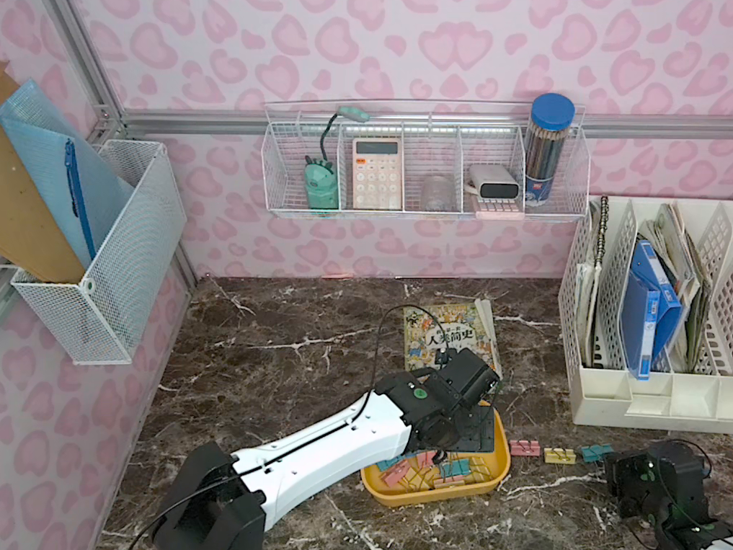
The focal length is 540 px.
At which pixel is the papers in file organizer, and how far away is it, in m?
(666, 236), 0.968 m
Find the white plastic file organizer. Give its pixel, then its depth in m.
(659, 298), 0.872 m
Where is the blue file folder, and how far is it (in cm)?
(650, 313), 88.3 cm
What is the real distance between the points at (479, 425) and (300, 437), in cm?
30.9
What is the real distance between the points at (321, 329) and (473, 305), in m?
0.331
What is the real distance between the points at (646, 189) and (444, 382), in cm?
71.5
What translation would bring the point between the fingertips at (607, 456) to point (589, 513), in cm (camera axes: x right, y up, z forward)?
-3.6, -8.8, -2.1
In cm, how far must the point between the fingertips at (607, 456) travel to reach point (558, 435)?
10.0
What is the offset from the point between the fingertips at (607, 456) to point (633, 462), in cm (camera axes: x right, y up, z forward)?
0.3, 1.7, -10.5
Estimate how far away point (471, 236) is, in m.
1.189
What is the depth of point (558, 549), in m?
0.851
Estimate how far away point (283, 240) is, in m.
1.186
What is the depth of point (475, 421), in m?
0.751
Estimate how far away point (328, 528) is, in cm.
87.4
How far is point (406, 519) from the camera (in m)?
0.884
